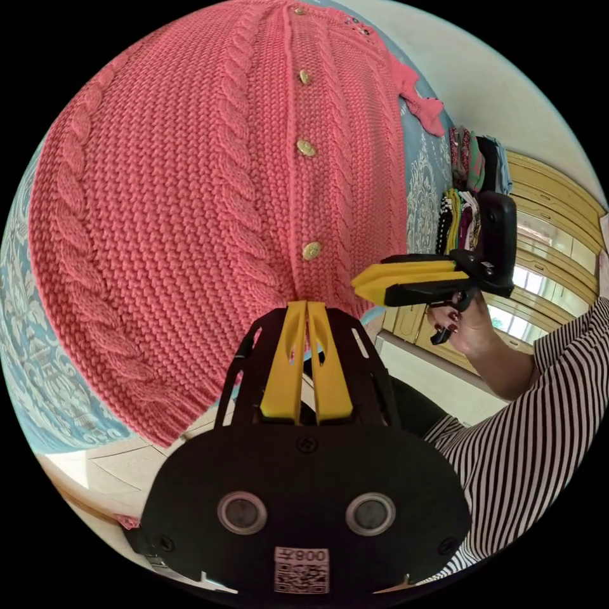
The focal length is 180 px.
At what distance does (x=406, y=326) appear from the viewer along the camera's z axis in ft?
5.308

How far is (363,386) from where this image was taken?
0.231 ft

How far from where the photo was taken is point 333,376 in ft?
0.247

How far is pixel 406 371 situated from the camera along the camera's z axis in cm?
157.3

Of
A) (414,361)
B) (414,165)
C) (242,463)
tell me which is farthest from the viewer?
(414,361)

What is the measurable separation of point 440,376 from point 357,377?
6.230 ft

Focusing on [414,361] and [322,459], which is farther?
[414,361]

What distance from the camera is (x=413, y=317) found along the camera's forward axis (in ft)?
5.095

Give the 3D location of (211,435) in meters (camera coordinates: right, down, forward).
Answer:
(-0.033, 0.043, 0.047)

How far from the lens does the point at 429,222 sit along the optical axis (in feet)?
1.476

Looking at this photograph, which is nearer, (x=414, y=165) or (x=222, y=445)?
(x=222, y=445)

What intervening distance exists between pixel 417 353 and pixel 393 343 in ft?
0.853

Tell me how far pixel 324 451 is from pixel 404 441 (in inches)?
1.08

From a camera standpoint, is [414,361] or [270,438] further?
[414,361]

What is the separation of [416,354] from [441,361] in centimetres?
28.5

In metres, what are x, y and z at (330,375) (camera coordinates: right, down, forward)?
(0.010, 0.029, 0.076)

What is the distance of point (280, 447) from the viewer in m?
0.046

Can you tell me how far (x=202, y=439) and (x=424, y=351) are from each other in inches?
75.41

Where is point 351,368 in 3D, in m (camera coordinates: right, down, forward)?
(0.021, 0.027, 0.079)

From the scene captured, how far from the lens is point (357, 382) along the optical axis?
0.073 m

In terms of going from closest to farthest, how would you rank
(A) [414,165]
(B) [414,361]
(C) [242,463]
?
(C) [242,463]
(A) [414,165]
(B) [414,361]

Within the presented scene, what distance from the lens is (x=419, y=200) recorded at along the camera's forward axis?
1.214 ft
